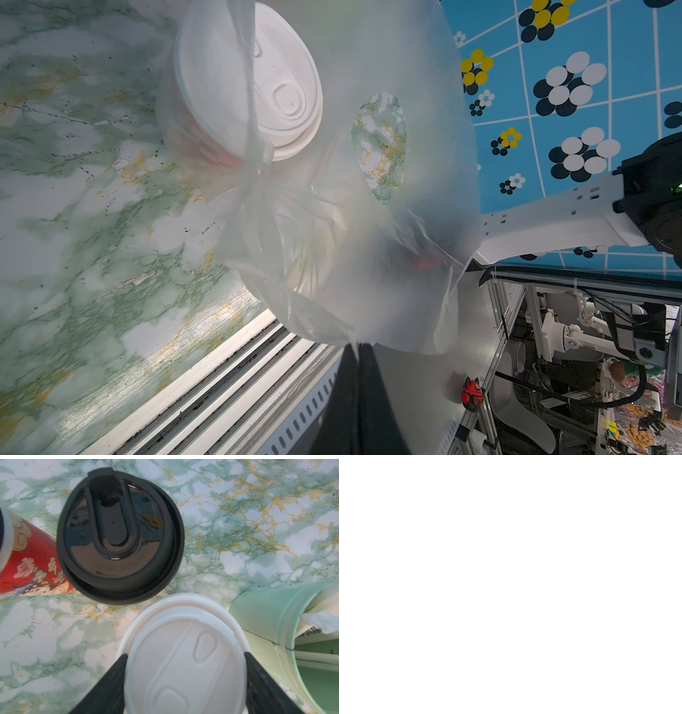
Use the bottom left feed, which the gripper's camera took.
Find the gripper displacement, left-right and up-down in the camera view, that aligns it with the black-lidded cup at column 117, row 534. Use centimeters. -> Left: 4.0 cm, up: 6.5 cm.
Determine how far the end effector tips are from the green straw cup at column 273, row 621. Use centimeters. -> 10.8 cm.
Along the approach direction, how far is the black-lidded cup at column 117, row 534 past the fingertips in centimeters? -> 3.4 cm.
